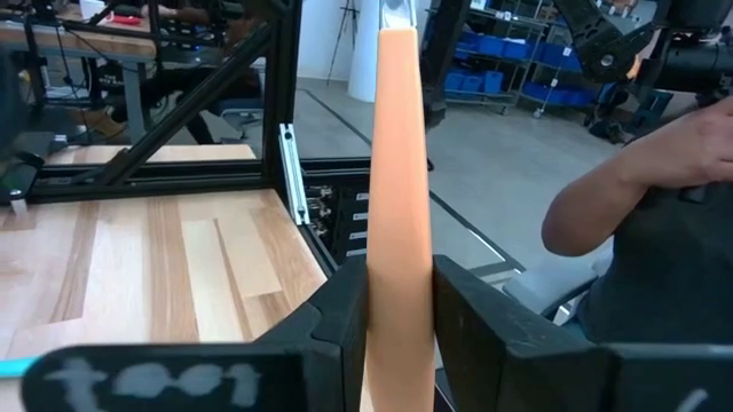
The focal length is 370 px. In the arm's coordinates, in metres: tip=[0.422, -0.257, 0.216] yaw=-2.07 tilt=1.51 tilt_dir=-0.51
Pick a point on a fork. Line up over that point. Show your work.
Fork: pixel (400, 172)
Where the gripper would land: (403, 275)
Error right in the image ~ -0.007 m
Error up in the image ~ 0.010 m
Image right, in the arm's axes = (cos(yaw), sin(yaw)) = (cos(-2.07), sin(-2.07)) = (-0.479, -0.878)
Image up, in the arm's axes = (-sin(yaw), cos(yaw)) = (0.878, -0.479)
Move = error right * image right + error up * image up = -0.007 * (-0.479, -0.878) + 0.010 * (0.878, -0.479) = (0.012, 0.001) m
Target = tip + move = (0.422, -0.257) + (0.012, 0.001) = (0.434, -0.256) m
Length of the move = sqrt(0.012**2 + 0.001**2) = 0.012 m
Lined up to begin with (within 0.02 m)? 0.012 < 0.02, so yes
